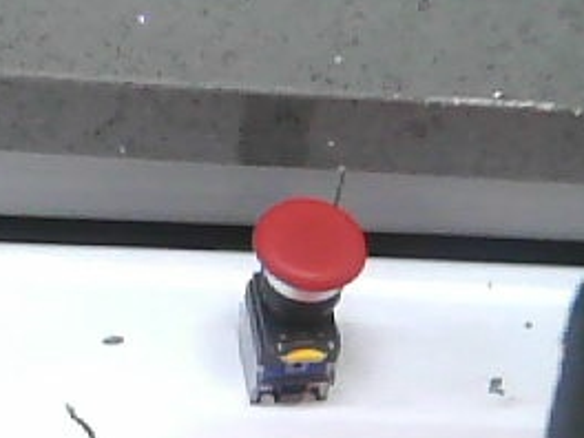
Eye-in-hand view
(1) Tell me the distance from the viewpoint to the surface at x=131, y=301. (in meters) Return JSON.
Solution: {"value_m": 0.439}
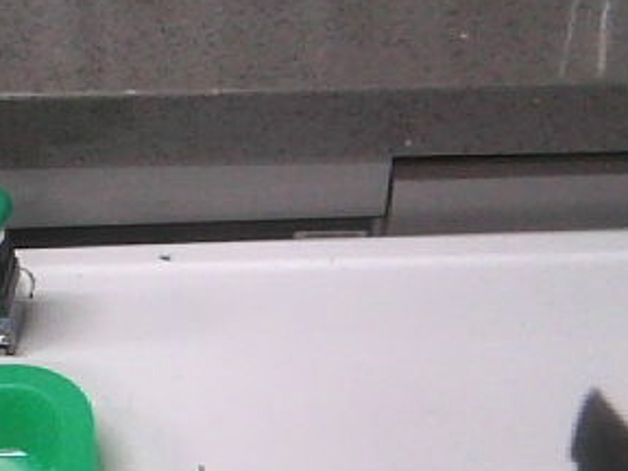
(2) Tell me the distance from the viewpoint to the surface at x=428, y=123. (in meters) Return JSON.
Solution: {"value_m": 0.525}
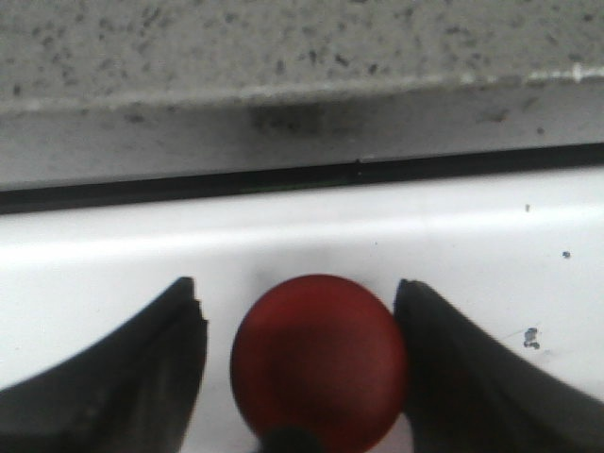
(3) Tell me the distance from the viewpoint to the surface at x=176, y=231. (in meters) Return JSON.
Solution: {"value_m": 0.184}
